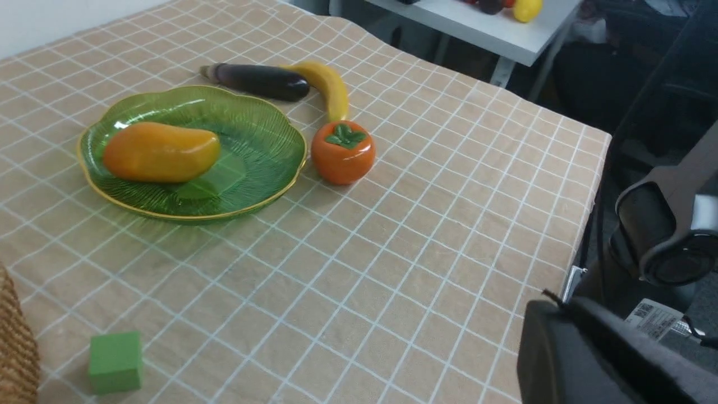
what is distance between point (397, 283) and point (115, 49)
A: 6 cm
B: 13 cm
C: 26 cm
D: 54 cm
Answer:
D
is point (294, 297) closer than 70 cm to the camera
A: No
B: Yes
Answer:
B
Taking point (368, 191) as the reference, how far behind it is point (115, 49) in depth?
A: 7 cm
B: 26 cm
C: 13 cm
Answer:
C
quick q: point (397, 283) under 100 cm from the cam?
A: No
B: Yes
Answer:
B
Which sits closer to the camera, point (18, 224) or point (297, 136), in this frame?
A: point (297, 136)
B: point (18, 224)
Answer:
B
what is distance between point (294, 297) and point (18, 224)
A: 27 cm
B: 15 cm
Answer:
A
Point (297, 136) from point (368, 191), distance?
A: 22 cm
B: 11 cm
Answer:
B
